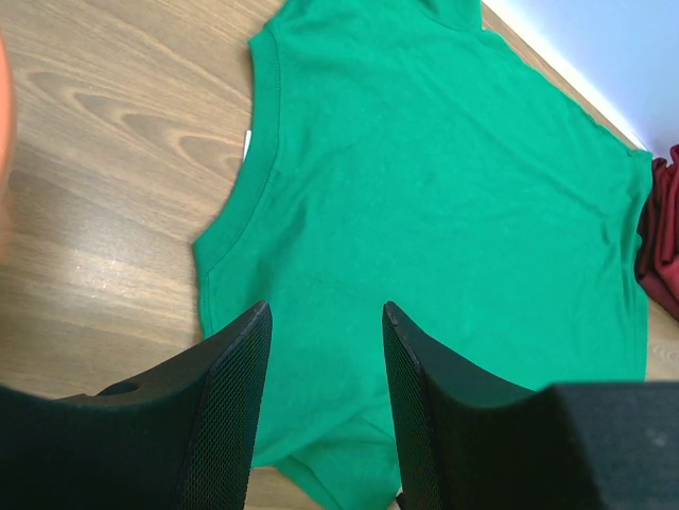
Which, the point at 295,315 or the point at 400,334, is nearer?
the point at 400,334

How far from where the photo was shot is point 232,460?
99 mm

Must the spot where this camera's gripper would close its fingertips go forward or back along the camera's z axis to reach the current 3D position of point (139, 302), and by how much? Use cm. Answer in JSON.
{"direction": "forward", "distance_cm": 10.9}

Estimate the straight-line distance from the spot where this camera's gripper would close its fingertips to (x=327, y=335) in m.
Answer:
0.176

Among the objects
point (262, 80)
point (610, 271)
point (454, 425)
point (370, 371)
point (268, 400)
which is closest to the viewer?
point (454, 425)

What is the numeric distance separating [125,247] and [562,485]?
0.271 meters

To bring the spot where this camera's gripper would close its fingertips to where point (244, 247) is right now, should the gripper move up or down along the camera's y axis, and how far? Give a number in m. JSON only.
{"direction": "up", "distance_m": 0.028}

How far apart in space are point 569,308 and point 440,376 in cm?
48.6

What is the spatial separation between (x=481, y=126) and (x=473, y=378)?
1.363 ft

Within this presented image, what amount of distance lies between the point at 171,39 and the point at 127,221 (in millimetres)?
131

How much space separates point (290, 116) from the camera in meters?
0.324

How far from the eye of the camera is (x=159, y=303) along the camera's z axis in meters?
0.264

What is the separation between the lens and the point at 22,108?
23.6 cm

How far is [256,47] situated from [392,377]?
11.16 inches

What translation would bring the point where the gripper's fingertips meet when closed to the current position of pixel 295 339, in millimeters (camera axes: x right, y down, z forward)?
(-28, 39, 156)

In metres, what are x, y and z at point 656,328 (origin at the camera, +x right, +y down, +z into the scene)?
(0.466, 0.102, 0.610)

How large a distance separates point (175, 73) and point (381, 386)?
280 mm

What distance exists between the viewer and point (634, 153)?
24.34 inches

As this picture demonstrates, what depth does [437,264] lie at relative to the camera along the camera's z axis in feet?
1.281

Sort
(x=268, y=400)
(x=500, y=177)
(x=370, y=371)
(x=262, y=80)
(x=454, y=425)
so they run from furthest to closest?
1. (x=500, y=177)
2. (x=370, y=371)
3. (x=262, y=80)
4. (x=268, y=400)
5. (x=454, y=425)

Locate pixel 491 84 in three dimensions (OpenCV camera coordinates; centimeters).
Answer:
(16.6, -19.5, 45.8)

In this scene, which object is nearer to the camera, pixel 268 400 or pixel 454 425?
pixel 454 425

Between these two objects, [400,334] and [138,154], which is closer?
[400,334]

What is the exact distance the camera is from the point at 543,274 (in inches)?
18.68

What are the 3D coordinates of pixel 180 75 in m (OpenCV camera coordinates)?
(-0.112, -0.127, 0.285)

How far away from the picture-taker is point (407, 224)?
1.234 feet

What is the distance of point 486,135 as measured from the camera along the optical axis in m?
0.446
